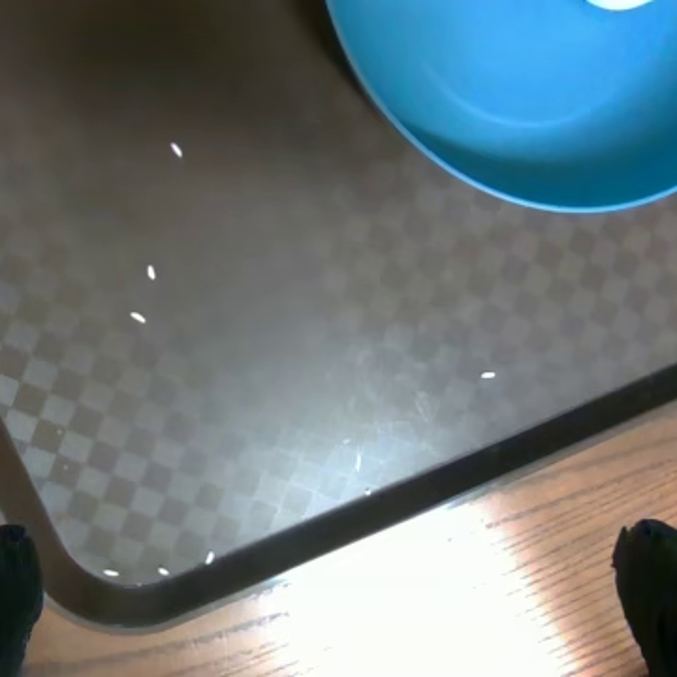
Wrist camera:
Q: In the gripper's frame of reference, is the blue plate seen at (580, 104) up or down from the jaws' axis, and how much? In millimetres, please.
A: Move 47 millimetres up.
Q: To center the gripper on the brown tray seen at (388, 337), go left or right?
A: From what I can see, right.
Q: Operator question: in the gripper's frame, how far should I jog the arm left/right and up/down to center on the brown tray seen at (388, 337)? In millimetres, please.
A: Go 29 millimetres right and 50 millimetres down.
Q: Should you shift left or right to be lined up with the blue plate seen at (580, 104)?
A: Hmm, right.
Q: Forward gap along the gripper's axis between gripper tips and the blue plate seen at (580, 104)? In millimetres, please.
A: 225 millimetres ahead.
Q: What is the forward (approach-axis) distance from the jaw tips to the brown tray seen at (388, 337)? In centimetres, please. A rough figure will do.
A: About 18 centimetres along the axis.
